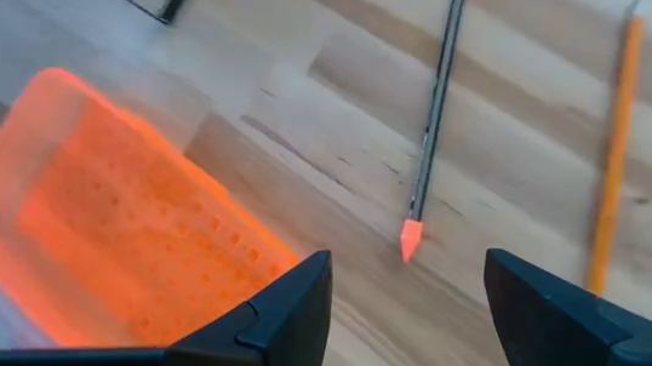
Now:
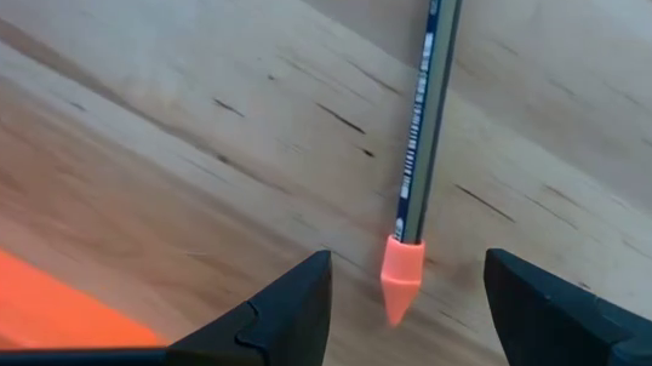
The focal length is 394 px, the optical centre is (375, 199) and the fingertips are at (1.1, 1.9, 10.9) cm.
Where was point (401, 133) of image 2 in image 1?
[415, 175]
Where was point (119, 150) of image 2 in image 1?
[295, 175]
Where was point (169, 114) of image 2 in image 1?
[318, 162]
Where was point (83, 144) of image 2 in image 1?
[281, 172]
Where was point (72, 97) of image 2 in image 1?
[280, 152]
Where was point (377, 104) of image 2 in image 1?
[406, 163]
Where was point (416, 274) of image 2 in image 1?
[417, 236]
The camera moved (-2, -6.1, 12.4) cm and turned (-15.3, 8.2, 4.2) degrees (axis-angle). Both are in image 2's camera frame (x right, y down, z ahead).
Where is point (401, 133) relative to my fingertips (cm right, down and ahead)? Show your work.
Same point in image 1: (415, 175)
Lens distortion: small
Without the rotation = (415, 175) rotated by (15.3, -8.2, -4.2) degrees = (353, 64)
Disparity in y = 64 − 133 = -69 px
Pixels from centre = 64 − 199 = -135 px
Depth = (focal length × move down − pixels from centre × move ahead) ÷ disparity = (394 × (-6.1) − (-135) × 12.4) ÷ (-69) = (-2403.4 − (-1674)) ÷ (-69) = -729.4 ÷ (-69) = 10.6 cm
Right of the camera = (x − centre x) × depth ÷ focal length = (401 − 375) × 10.6 ÷ 394 = 0.7 cm
Down from the camera = (y − centre y) × depth ÷ focal length = (133 − 199) × 10.6 ÷ 394 = -1.8 cm
From the fingertips = (right, down, depth) − fingertips = (0.7, -1.8, 10.6) − (1.1, 1.9, 10.9) = (-0.4, -3.7, -0.3) cm
Between the fingers? no
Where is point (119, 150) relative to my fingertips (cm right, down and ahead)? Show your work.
Same point in image 1: (295, 175)
Lens distortion: small
Without the rotation = (295, 175) rotated by (15.3, -8.2, -4.2) degrees = (222, 70)
Disparity in x = 222 − 119 = 103 px
Pixels from centre = 222 − 375 = -153 px
Depth = (focal length × move right − pixels from centre × move ahead) ÷ disparity = (394 × (-2) − (-153) × 12.4) ÷ 103 = (-788 − (-1897.2)) ÷ 103 = 1109.2 ÷ 103 = 10.8 cm
Right of the camera = (x − centre x) × depth ÷ focal length = (119 − 375) × 10.8 ÷ 394 = -7.0 cm
Down from the camera = (y − centre y) × depth ÷ focal length = (150 − 199) × 10.8 ÷ 394 = -1.3 cm
From the fingertips = (right, down, depth) − fingertips = (-7.0, -1.3, 10.8) − (1.1, 1.9, 10.9) = (-8.1, -3.2, -0.1) cm
Between the fingers? no
